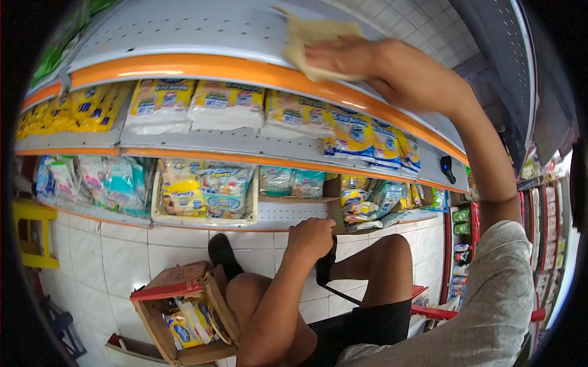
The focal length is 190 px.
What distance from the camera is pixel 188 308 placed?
402 millimetres

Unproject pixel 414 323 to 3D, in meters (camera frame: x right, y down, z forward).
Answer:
(0.678, 0.809, 0.705)

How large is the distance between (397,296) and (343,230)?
13.37 inches

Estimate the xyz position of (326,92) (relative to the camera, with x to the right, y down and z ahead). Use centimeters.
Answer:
(3.4, -11.0, 20.4)

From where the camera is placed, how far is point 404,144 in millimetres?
524

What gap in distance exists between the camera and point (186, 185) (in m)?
0.466

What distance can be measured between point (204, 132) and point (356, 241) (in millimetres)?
980

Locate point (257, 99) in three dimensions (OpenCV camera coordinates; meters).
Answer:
(-0.078, -0.166, 0.331)

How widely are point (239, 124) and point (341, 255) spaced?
0.839 meters

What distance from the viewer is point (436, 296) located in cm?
138.9

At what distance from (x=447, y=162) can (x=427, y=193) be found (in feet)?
1.053

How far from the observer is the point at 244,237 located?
1271 mm

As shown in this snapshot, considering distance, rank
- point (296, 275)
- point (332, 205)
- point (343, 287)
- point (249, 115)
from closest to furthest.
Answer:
point (296, 275) < point (249, 115) < point (332, 205) < point (343, 287)

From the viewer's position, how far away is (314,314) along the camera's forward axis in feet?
2.624

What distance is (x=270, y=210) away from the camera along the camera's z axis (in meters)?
0.691

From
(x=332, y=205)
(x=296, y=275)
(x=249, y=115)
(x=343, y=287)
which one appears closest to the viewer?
(x=296, y=275)

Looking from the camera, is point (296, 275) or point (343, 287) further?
point (343, 287)

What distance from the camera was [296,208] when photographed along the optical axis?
2.411 feet

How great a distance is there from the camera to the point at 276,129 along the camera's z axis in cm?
38.6

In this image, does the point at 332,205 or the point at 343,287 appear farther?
the point at 343,287

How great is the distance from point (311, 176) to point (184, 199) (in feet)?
1.464

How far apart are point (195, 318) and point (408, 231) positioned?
1.485 metres
